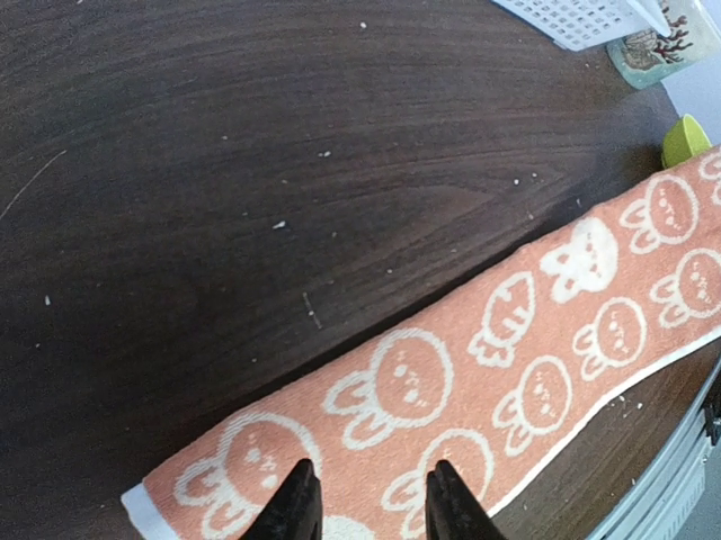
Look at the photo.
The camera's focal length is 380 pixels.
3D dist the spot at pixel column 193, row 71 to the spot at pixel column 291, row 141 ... 0.074 m
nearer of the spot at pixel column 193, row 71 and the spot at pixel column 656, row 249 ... The spot at pixel column 193, row 71
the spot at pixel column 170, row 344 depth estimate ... 0.152 m
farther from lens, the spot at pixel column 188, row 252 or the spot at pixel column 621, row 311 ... The spot at pixel column 621, row 311
